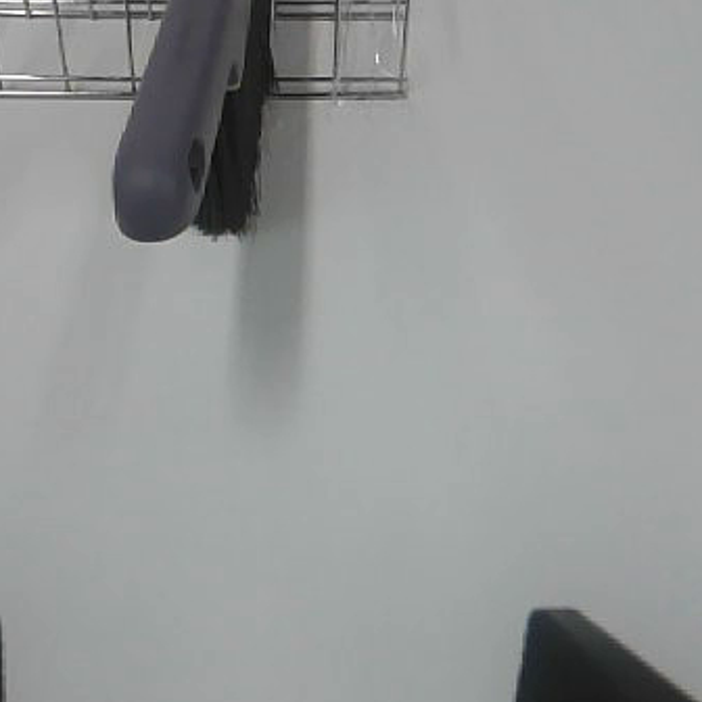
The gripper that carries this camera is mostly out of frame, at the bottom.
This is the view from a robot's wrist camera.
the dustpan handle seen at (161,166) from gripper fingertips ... 255 mm.
